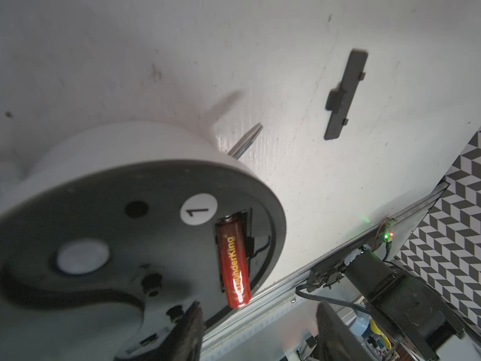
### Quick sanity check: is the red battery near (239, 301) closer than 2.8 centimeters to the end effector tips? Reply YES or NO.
YES

